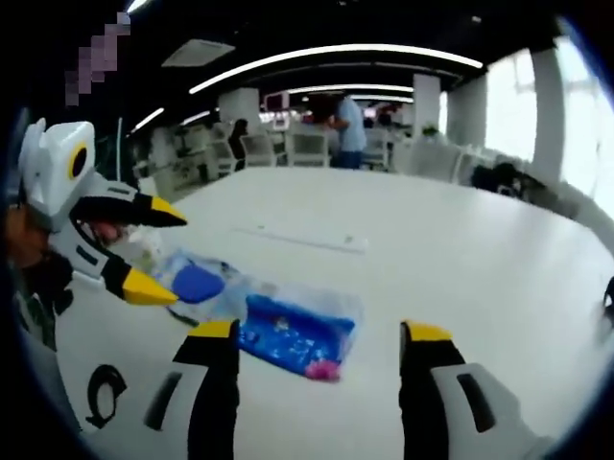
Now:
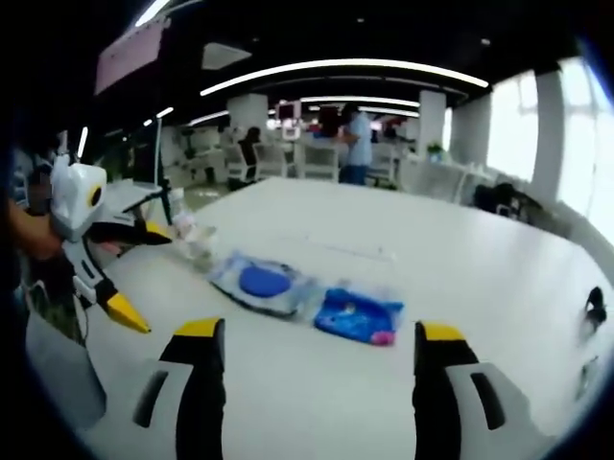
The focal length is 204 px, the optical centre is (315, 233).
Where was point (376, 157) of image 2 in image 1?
[370, 142]
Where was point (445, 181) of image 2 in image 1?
[441, 162]
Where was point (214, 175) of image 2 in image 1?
[207, 172]
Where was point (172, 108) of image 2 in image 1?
[162, 109]
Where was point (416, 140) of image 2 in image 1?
[412, 125]
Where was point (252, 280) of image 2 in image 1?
[184, 282]
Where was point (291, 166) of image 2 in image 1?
[280, 156]
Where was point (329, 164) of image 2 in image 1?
[319, 152]
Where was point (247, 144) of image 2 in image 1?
[235, 137]
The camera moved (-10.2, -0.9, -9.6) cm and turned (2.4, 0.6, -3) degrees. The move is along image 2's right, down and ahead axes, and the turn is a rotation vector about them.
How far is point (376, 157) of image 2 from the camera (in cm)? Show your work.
Same point in image 1: (370, 142)
Lens distortion: too large to triangulate
Depth by eye ~ 278.8 cm
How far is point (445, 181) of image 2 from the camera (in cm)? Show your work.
Same point in image 1: (441, 162)
Lens distortion: too large to triangulate
Depth by eye ~ 146.4 cm
